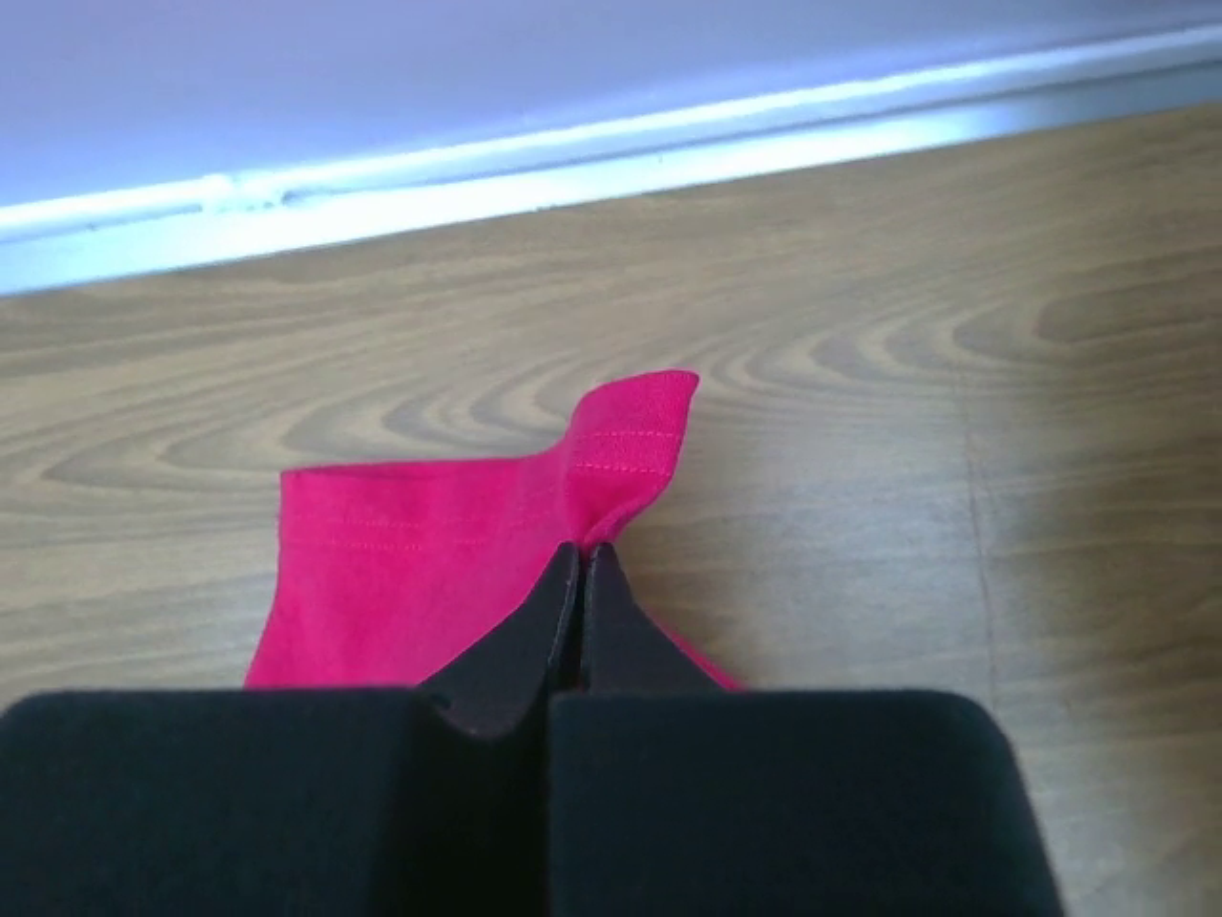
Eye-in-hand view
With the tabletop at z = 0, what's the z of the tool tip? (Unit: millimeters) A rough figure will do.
83 mm
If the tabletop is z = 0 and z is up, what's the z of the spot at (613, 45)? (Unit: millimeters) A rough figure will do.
32 mm
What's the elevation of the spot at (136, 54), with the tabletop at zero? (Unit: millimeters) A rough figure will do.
64 mm
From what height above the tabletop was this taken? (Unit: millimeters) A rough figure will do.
231 mm
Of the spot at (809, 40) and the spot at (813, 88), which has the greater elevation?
The spot at (809, 40)
